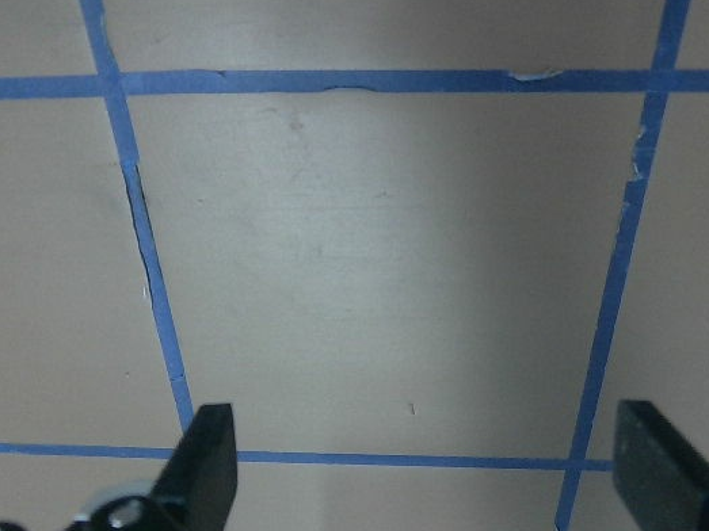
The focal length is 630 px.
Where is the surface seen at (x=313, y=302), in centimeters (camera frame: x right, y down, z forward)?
(-2.1, 2.0, 33.8)

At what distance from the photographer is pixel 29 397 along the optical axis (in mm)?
392

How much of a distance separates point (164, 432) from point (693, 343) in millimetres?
313

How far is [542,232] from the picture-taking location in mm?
306

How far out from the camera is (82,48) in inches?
10.95

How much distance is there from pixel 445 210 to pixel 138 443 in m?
0.249

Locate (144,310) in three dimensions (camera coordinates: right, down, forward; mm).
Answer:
(-114, 25, 350)

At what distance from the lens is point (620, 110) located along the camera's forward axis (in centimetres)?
27.3

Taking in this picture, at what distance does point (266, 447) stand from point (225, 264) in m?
0.134

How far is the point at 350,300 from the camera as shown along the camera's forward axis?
0.335 m

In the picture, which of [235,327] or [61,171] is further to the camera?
[235,327]

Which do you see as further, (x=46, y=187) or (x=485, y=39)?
(x=46, y=187)

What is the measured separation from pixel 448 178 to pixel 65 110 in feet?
0.584

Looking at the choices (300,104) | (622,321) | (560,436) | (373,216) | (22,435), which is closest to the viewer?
(300,104)

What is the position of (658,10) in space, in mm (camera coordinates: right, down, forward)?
(123, -103, 251)

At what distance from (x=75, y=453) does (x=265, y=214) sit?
0.735ft

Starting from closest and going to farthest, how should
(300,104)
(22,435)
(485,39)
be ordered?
(485,39) → (300,104) → (22,435)

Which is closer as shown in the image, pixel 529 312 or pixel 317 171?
pixel 317 171

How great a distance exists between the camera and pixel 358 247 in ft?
1.044

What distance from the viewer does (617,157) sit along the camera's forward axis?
0.284 metres

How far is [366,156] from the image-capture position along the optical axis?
29.3 centimetres

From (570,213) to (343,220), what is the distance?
109 millimetres

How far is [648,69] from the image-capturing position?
0.862 feet
